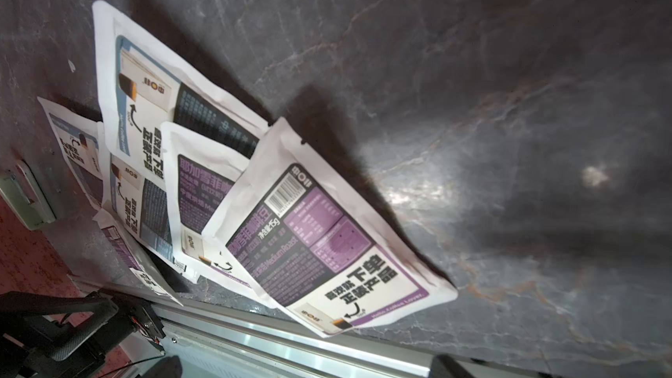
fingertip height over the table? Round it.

7 cm

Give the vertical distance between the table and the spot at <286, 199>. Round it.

2 cm

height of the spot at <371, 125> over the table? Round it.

0 cm

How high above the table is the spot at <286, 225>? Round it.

2 cm

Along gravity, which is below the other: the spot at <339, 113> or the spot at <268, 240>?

the spot at <339, 113>

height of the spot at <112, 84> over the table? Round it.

2 cm

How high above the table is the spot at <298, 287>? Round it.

2 cm

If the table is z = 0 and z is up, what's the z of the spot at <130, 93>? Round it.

2 cm

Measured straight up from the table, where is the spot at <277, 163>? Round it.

2 cm

